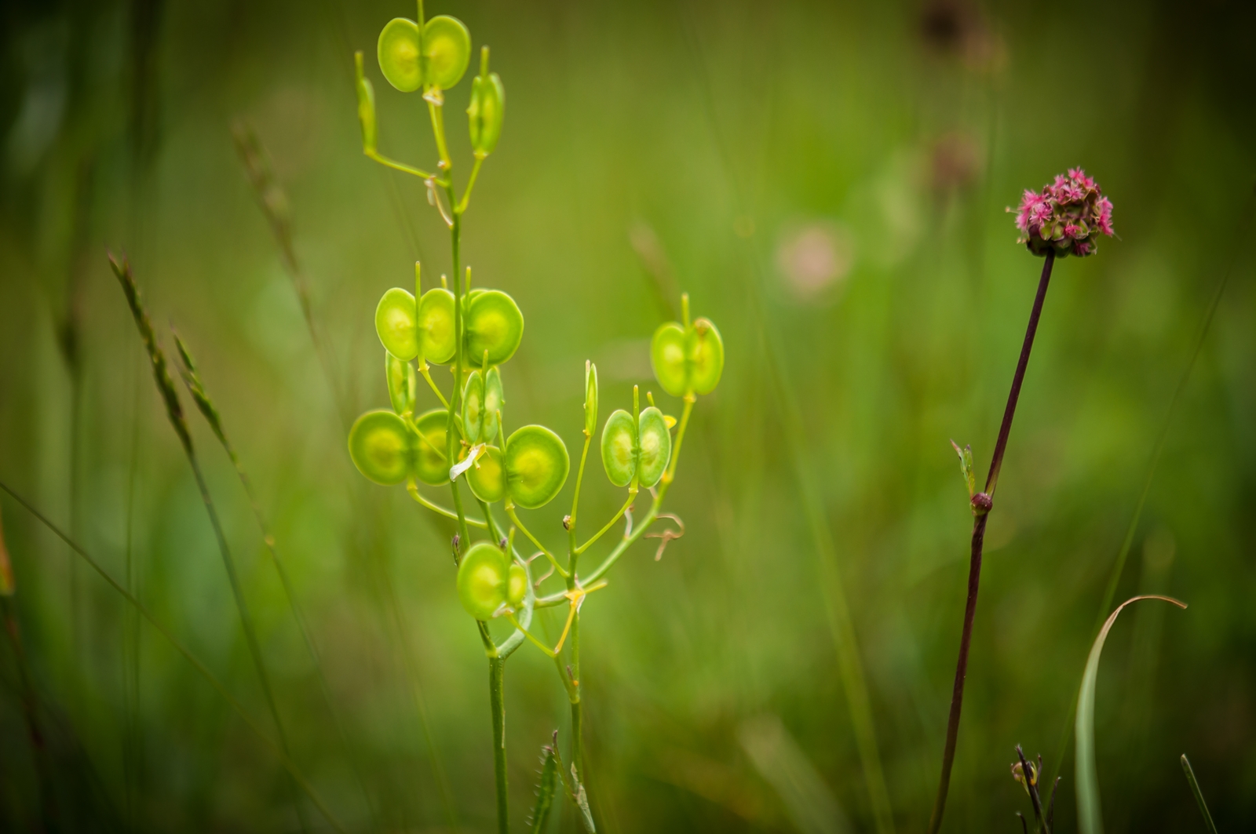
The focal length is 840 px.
From where this photo was taken, how far away is the green seed pod at (364, 104) (metres)? Tell me briefly.
Answer: Looks like 0.083 m.
Estimate the camera's range to the green unripe fruit at (535, 466). I need it in metres. Tell me briefly.
Answer: It's about 0.094 m away.
Judge whether the pink flower head at (1064, 216) lies more than 0.047 m away from the camera.
Answer: yes
Along the viewing direction, how far away is the surface at (432, 352) (metres)? Tell me briefly.
Answer: Its depth is about 0.093 m.
Quick one: depth of the surface at (494, 594) (metres)? Tell me briefly.
Answer: It's about 0.088 m away.
What's the straight distance from the green unripe fruit at (535, 466) over to the pink flower head at (1064, 216) (metres)? Tell me briefly.
Answer: Just about 0.067 m.
